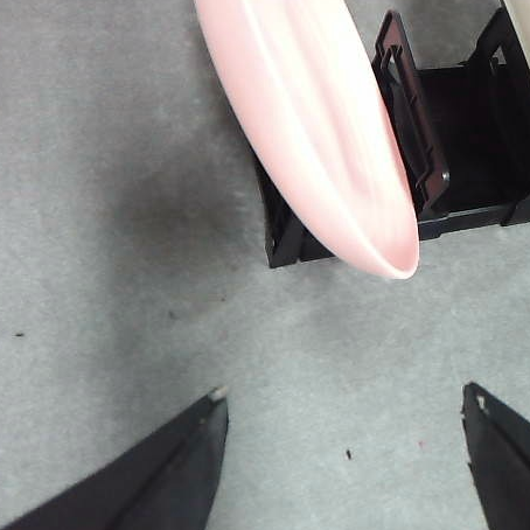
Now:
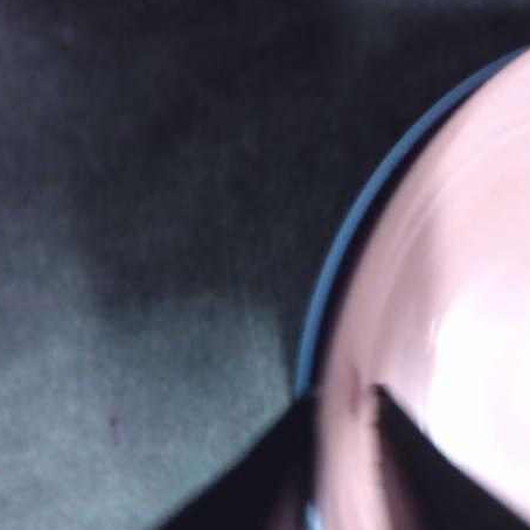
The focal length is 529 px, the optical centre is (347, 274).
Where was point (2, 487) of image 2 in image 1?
[381, 475]
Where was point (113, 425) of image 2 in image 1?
[421, 444]
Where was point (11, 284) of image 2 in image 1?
[377, 380]
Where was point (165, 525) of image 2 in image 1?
on the gripper
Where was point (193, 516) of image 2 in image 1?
on the gripper
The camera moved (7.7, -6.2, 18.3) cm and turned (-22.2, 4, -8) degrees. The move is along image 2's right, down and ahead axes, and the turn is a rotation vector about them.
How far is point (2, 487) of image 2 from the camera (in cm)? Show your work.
Same point in image 1: (381, 475)
Lens distortion: small
With the camera's turn undone = (381, 475) rotated by (22.2, -4, 8) degrees = (330, 262)
Disparity in x = 330 - 2 = 328 px
Pixels from centre = 330 - 347 = -17 px
Depth = (focal length * move right - pixels from centre * move ahead) / disparity = (529 * 7.7 - (-17) * 18.3) / 328 = (4073.3 - (-311.1)) / 328 = 4384.4 / 328 = 13.4 cm
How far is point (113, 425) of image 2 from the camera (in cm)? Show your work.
Same point in image 1: (421, 444)
Lens distortion: small
With the camera's turn undone = (421, 444) rotated by (22.2, -4, 8) degrees = (372, 239)
Disparity in x = 372 - 113 = 259 px
Pixels from centre = 372 - 347 = 25 px
Depth = (focal length * move right - pixels from centre * move ahead) / disparity = (529 * 7.7 - 25 * 18.3) / 259 = (4073.3 - 457.5) / 259 = 3615.8 / 259 = 14.0 cm
